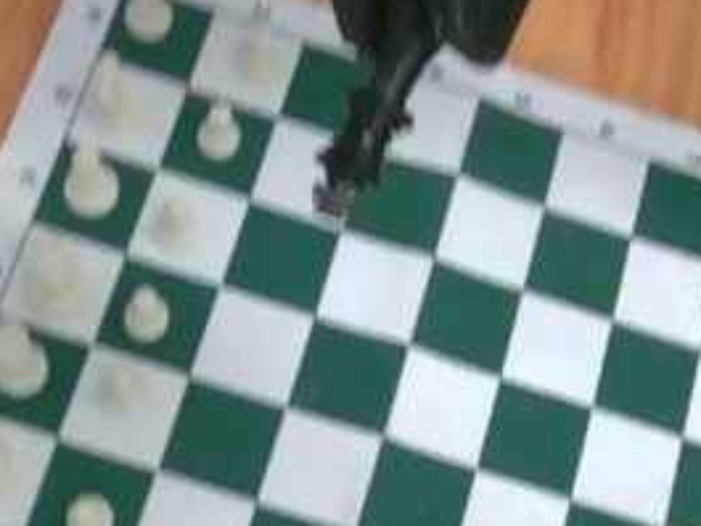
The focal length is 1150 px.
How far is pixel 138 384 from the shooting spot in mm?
411

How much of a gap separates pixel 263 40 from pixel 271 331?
12.2 cm

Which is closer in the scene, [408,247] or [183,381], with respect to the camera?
[183,381]

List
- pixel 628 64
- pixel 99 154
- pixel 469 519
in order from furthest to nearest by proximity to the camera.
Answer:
1. pixel 628 64
2. pixel 99 154
3. pixel 469 519

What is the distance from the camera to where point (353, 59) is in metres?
0.475

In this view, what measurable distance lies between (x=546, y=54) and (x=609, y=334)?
123mm

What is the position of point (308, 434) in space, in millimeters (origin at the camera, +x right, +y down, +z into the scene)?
(-15, 63, 414)

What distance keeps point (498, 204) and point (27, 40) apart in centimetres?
19.5

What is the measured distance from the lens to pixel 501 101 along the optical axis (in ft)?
1.567

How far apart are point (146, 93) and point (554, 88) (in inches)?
6.50

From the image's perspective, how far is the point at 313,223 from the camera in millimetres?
446

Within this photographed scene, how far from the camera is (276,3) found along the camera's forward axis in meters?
0.480

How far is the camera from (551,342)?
442 millimetres

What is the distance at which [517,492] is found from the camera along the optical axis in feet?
1.368

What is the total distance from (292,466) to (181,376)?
0.052 meters

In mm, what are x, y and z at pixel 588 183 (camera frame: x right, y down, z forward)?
(95, -31, 470)

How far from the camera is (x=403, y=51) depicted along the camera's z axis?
20.2cm

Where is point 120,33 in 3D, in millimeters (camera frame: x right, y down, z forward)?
(-91, -89, 465)

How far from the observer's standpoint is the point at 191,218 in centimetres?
43.5

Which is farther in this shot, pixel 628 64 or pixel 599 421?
pixel 628 64

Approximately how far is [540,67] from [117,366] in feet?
0.702

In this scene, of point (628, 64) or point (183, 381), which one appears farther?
point (628, 64)

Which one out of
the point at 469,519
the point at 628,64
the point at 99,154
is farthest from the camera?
the point at 628,64
